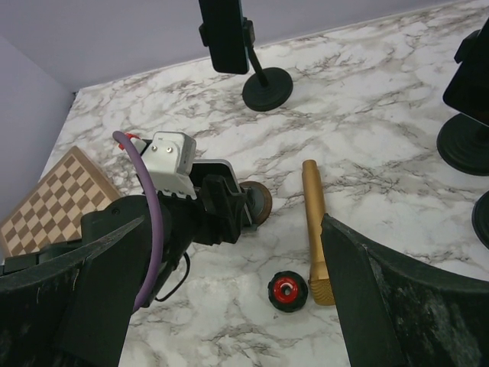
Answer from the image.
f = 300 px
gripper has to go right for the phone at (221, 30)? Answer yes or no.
no
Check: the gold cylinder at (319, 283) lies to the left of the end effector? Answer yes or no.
no
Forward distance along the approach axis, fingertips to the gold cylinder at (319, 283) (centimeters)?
That'd be 7.9cm.
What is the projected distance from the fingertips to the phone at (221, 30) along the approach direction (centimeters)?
Approximately 42.3cm.
